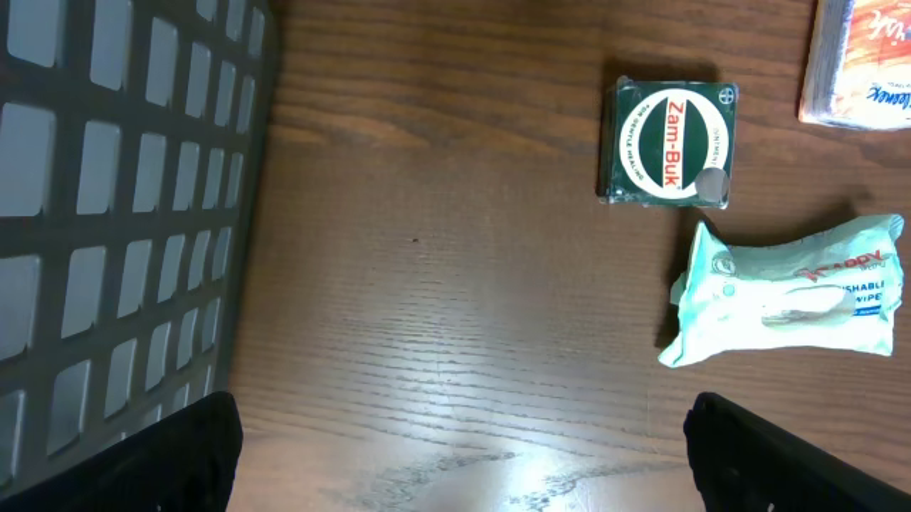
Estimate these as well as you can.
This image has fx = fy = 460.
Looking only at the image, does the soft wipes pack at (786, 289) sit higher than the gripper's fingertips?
yes
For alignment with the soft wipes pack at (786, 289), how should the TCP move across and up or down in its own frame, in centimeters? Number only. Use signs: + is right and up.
+16.2, -4.1
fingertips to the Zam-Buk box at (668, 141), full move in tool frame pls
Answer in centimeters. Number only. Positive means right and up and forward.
+10.7, +2.2, +16.5
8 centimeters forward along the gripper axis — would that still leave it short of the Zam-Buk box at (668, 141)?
yes
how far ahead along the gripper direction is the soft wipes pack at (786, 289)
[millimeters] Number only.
125
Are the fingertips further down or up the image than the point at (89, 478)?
up
